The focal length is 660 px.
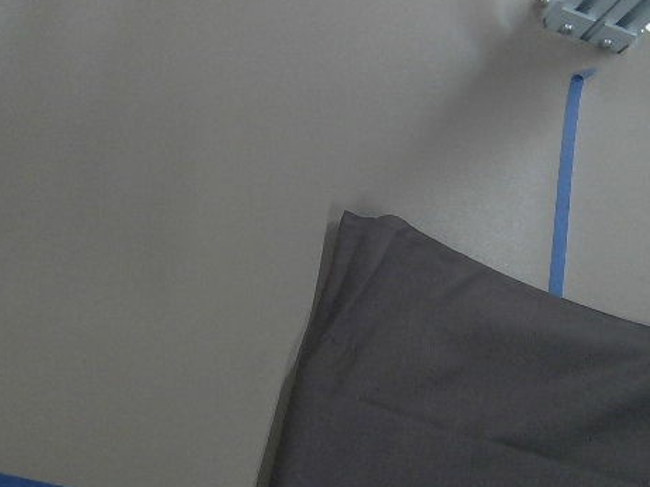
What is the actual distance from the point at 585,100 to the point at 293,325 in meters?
0.273

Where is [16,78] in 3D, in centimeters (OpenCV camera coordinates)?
(-17.7, -9.5, 37.6)

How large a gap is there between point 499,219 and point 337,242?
11.2 cm

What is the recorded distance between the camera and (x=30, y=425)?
1.052 ft

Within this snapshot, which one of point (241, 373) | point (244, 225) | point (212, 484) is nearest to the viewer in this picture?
point (212, 484)

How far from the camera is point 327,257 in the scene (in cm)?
38.9

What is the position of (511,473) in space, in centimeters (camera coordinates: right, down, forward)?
(10.7, 13.2, 37.4)

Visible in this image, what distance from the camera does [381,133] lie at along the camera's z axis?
0.425 meters

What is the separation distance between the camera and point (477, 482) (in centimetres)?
36.7

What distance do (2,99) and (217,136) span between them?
122mm

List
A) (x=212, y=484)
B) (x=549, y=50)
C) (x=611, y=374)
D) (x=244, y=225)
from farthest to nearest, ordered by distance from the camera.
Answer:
1. (x=549, y=50)
2. (x=611, y=374)
3. (x=244, y=225)
4. (x=212, y=484)

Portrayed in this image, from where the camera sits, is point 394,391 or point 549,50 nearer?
point 394,391

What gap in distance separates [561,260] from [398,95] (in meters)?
0.152

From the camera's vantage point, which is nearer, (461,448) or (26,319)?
(26,319)

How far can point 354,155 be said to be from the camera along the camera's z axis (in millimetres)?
416

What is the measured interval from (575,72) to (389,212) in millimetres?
189

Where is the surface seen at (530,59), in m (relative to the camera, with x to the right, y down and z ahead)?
(0.146, -0.130, 0.475)

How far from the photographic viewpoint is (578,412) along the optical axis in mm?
397

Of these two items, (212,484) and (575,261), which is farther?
(575,261)

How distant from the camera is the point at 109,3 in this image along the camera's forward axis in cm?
40.6

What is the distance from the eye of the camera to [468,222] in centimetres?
42.1

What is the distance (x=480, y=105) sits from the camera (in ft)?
1.481

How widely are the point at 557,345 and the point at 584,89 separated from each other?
191mm
